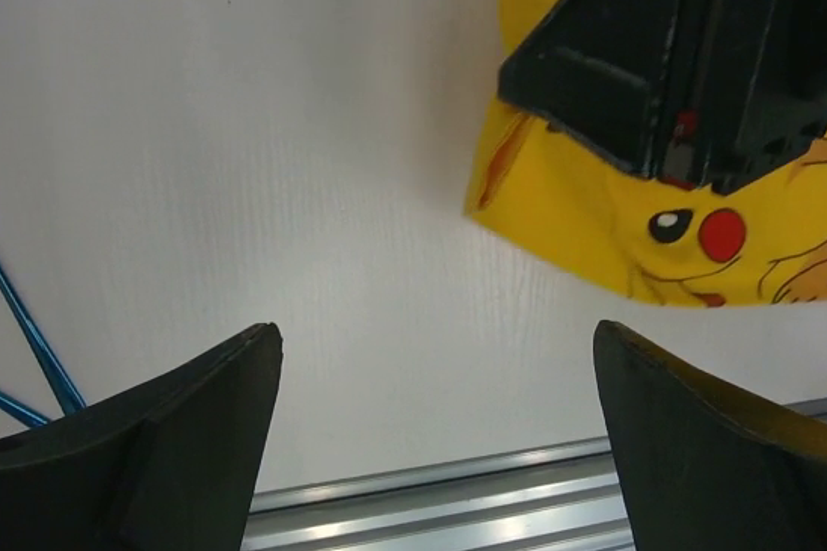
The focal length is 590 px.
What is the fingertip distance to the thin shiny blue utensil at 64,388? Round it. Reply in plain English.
Distance from the fingertips to the thin shiny blue utensil at 64,388: 0.26 m.
